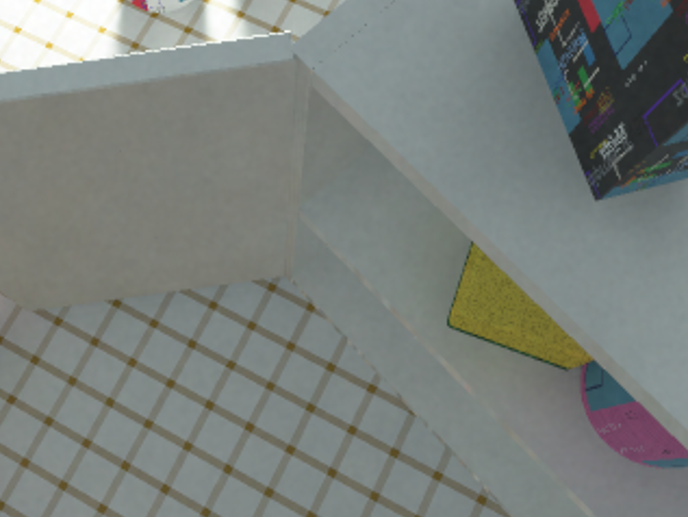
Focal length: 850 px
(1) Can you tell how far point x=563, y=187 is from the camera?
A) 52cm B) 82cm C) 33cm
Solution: C
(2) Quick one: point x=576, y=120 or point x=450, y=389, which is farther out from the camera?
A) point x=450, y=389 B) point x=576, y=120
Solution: A
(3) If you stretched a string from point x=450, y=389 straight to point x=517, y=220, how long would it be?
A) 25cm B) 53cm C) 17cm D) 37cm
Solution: D
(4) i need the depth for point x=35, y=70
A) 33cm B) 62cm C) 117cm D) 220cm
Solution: A
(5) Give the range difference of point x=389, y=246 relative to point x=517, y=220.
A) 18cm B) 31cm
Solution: A
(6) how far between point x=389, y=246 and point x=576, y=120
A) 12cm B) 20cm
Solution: B
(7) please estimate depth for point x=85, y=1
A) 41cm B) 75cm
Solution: B
